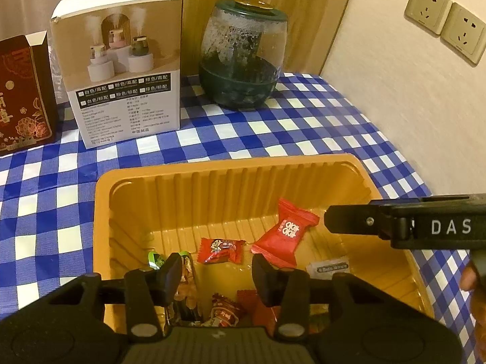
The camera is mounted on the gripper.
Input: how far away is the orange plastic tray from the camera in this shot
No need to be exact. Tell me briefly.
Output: Somewhere near 230 millimetres.
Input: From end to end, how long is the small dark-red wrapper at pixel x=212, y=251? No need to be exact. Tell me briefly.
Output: I'd say 41 millimetres.
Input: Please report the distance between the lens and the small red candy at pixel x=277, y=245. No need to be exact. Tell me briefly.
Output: It's roughly 233 millimetres from the lens.
